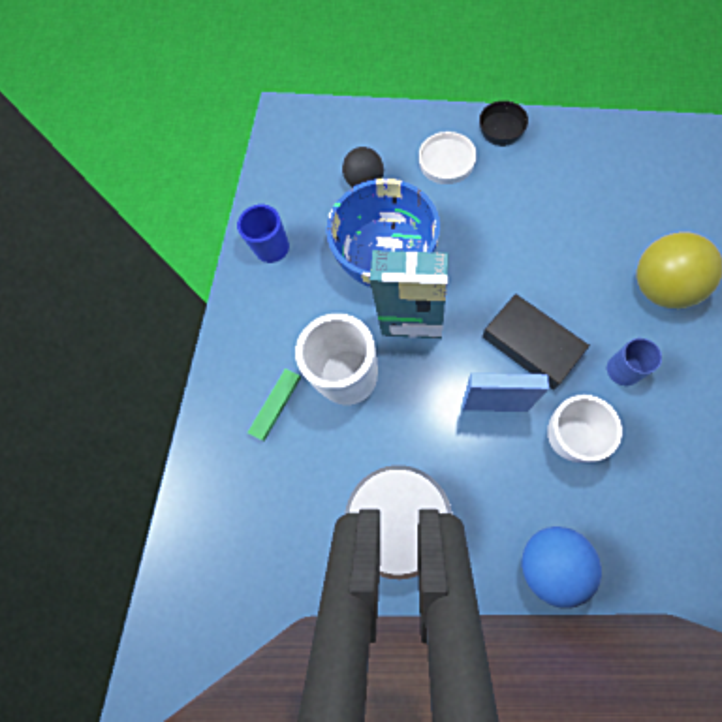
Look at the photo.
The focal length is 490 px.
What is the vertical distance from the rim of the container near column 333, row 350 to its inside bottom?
2.7 in
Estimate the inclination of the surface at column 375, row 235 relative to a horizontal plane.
0°
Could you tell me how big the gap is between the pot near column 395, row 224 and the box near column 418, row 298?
0.4 in
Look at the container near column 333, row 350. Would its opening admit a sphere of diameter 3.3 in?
No
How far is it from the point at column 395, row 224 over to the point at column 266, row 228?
5.2 in
